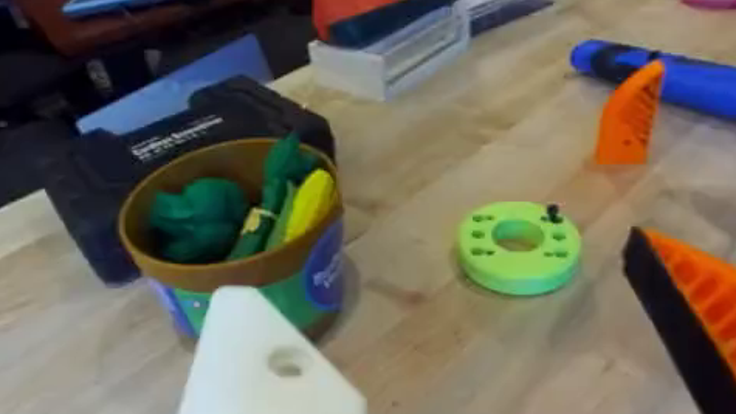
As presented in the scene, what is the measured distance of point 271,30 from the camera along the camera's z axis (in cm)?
358.4

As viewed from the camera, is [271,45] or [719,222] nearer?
[719,222]

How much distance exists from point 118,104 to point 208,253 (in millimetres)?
1231

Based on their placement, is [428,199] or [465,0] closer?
[428,199]

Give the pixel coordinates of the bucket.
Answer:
[264,286]

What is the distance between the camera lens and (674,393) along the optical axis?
1.044 feet

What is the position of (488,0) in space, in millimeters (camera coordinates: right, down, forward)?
(164, -279, 777)

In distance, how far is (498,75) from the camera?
0.68 meters

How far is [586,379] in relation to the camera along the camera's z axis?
13.06 inches

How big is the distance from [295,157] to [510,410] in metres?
0.20

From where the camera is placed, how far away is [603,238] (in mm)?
429

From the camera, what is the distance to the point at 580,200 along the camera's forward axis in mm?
468

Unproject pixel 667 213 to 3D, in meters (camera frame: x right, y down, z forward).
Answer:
(0.234, 0.005, 0.444)

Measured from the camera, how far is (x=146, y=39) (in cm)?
142.6

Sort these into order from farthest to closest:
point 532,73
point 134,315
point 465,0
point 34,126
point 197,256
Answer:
point 34,126, point 465,0, point 532,73, point 134,315, point 197,256

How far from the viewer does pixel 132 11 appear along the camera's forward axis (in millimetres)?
1435

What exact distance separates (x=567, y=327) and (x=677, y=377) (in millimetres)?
66

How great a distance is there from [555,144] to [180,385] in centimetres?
39.0

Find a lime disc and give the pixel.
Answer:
[519,245]
